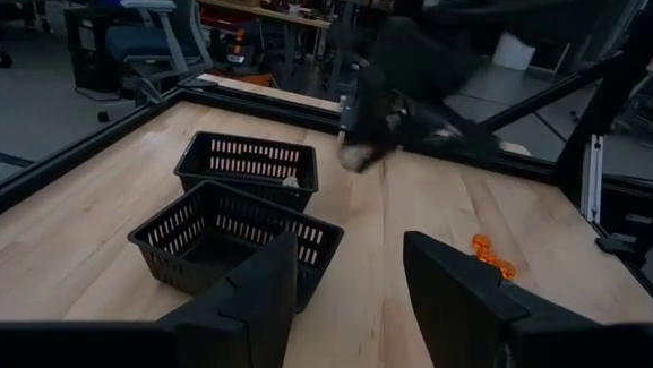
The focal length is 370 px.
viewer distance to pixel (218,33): 2602 mm
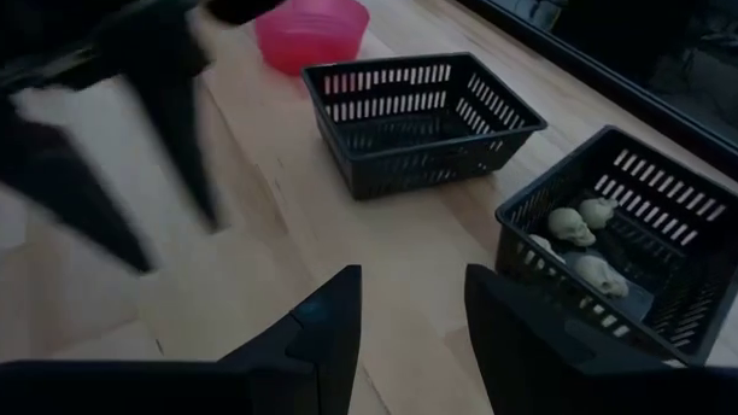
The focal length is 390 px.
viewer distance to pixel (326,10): 427 mm
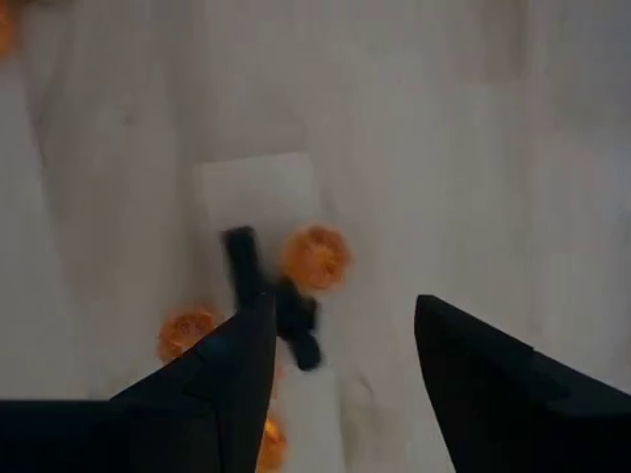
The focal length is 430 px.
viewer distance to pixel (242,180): 155 mm
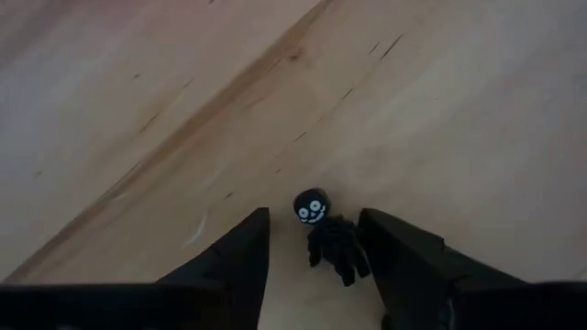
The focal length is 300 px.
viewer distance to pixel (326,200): 103 mm
